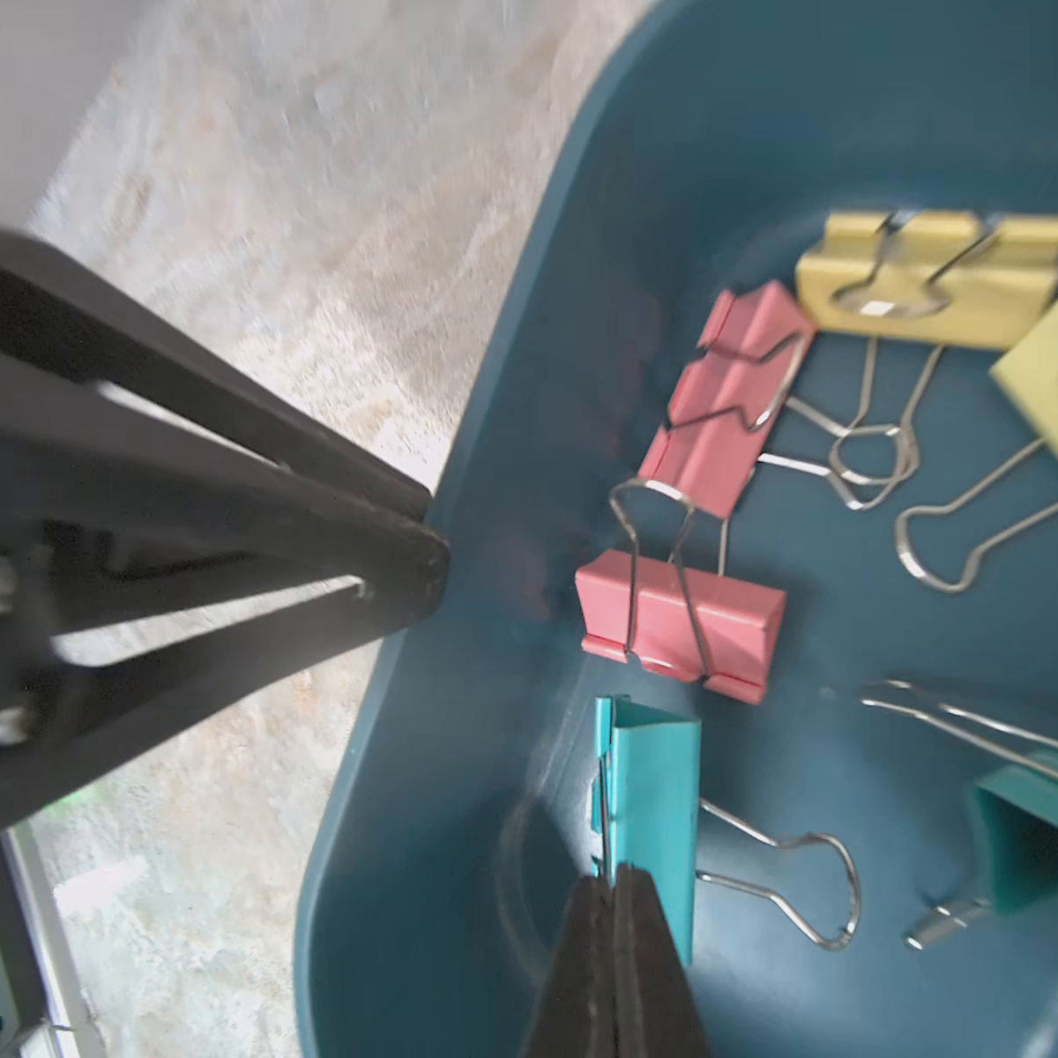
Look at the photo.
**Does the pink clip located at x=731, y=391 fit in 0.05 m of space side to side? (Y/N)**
Y

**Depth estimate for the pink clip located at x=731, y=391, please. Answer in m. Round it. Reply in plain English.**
Measured from the camera, the pink clip located at x=731, y=391 is 0.15 m away.

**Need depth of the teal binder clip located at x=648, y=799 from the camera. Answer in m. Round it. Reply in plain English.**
The estimated depth of the teal binder clip located at x=648, y=799 from the camera is 0.12 m.

